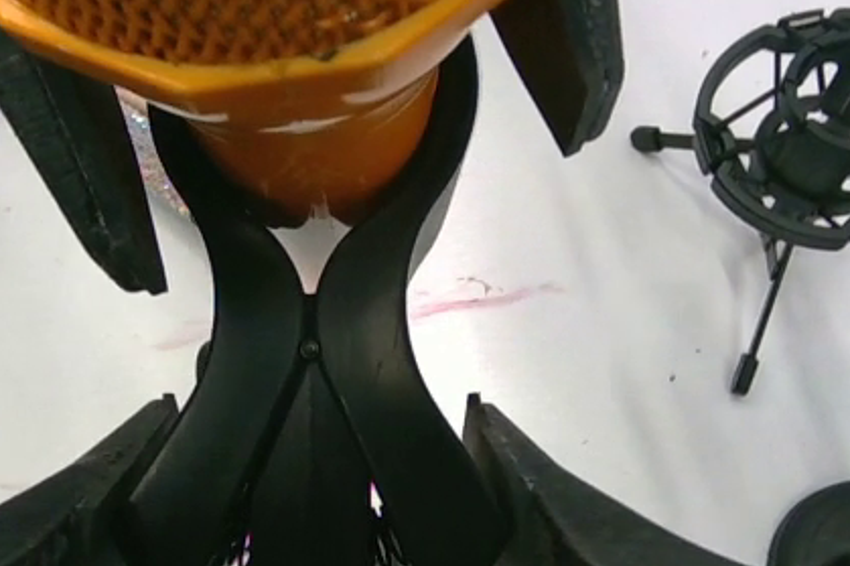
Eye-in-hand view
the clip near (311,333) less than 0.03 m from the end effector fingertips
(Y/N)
N
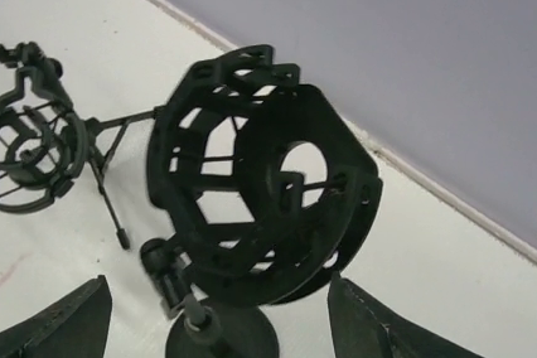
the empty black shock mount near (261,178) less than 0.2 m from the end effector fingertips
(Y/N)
Y
